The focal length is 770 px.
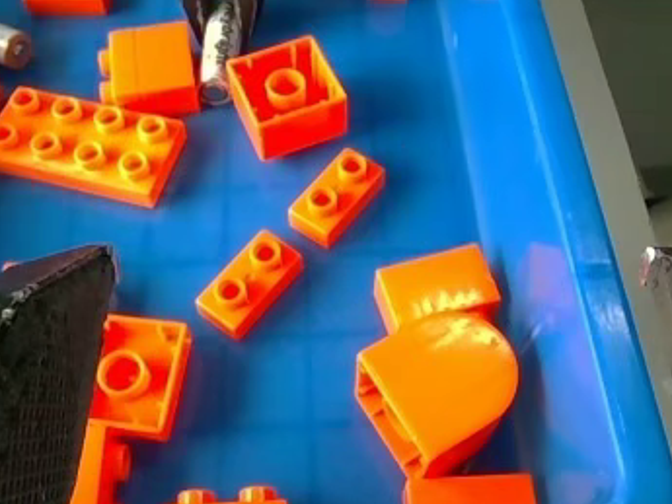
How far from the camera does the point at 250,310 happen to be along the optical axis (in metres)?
0.206

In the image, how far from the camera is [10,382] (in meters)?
0.068

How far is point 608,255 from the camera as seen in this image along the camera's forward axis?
166 millimetres

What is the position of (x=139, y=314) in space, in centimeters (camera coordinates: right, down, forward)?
(-5.5, 1.7, 21.4)

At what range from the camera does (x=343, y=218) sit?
223 mm

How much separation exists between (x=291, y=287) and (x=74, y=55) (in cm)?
11.7

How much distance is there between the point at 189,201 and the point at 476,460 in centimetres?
11.0

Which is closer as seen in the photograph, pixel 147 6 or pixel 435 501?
pixel 435 501

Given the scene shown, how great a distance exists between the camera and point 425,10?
0.273 meters

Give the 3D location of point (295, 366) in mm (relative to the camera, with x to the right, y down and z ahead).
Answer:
(-11, 31, 208)

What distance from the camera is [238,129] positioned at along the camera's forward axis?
0.245m

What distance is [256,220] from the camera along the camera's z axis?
229 mm

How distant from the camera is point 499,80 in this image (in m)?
0.210

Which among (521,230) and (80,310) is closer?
(80,310)

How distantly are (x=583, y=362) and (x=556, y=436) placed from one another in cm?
2.4

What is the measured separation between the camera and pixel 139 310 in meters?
0.214

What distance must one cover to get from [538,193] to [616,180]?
2.83 inches

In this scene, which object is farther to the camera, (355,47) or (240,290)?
(355,47)

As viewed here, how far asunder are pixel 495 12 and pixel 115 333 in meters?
0.136

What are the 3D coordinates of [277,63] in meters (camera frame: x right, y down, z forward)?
(-0.019, -0.060, 0.240)

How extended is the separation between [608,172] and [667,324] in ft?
0.525

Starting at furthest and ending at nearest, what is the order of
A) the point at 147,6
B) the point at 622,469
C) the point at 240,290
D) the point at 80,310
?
the point at 147,6 → the point at 240,290 → the point at 622,469 → the point at 80,310

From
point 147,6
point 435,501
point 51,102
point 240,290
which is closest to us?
point 435,501
